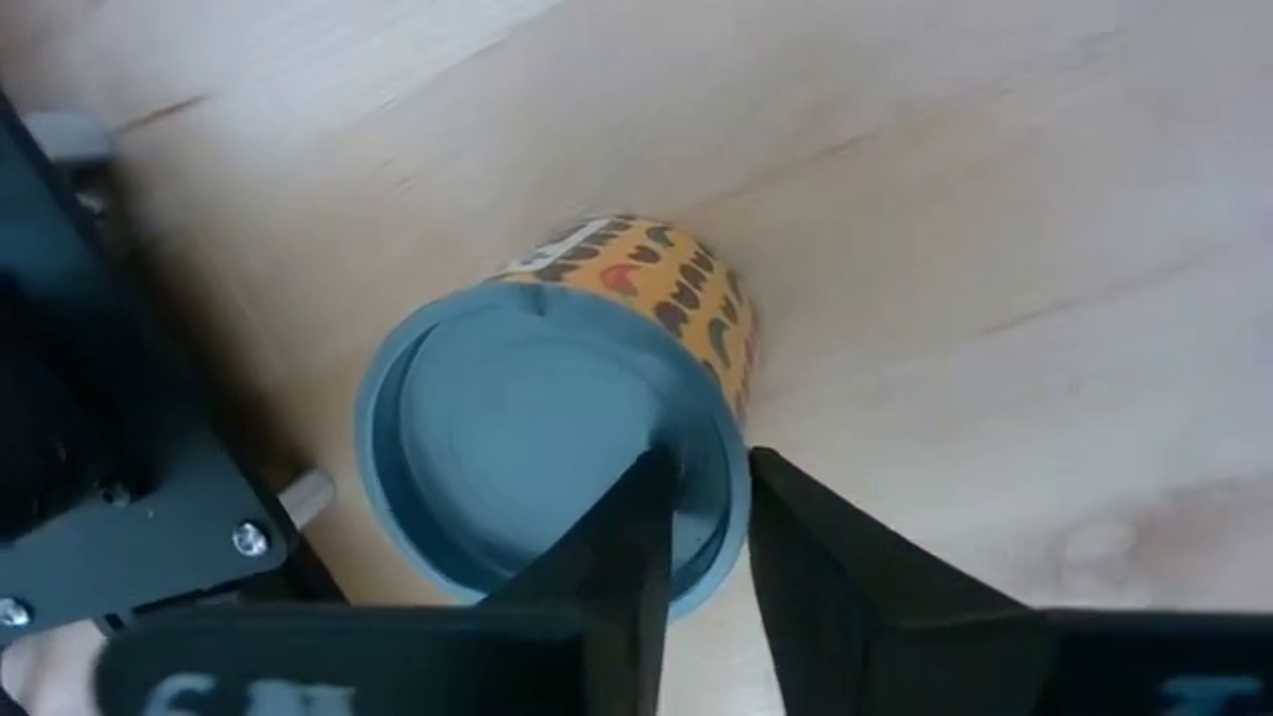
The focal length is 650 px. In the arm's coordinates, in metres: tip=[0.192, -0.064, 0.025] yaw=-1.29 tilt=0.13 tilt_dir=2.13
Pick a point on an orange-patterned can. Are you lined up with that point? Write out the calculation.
Orange-patterned can: at (567, 438)
Where the gripper would land: (701, 476)
Offset right in the image ≈ -0.021 m
Offset up in the image ≈ 0.010 m
Image right, in the arm's axes = (cos(yaw), sin(yaw)) = (cos(-1.29), sin(-1.29)) = (0.277, -0.961)
Image up, in the arm's axes = (-sin(yaw), cos(yaw)) = (0.961, 0.277)
Move = offset right × image right + offset up × image up = -0.021 × (0.277, -0.961) + 0.010 × (0.961, 0.277) = (0.004, 0.023) m
Target = tip + move = (0.192, -0.064) + (0.004, 0.023) = (0.196, -0.041) m
Length of the move = √(0.004² + 0.023²) = 0.023 m
Lined up (within 0.02 m)? 0.023 ≥ 0.02, so no
